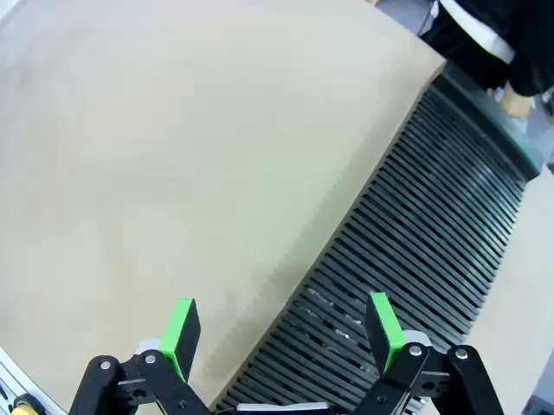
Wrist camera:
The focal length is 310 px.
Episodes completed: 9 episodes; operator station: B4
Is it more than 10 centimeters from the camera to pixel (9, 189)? Yes.
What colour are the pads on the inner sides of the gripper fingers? The pads are bright green.
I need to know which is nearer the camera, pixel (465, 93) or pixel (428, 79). pixel (465, 93)
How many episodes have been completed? 9 episodes
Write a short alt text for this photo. A robot gripper's two fingers reach over a pale tabletop with a dark slatted rack lying on it.
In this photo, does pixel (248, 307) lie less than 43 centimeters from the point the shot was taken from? Yes.
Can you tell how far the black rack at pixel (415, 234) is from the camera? It's 27.0 centimeters away.
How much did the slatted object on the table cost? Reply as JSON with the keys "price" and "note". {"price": null, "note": "The photo can't show what it cost."}
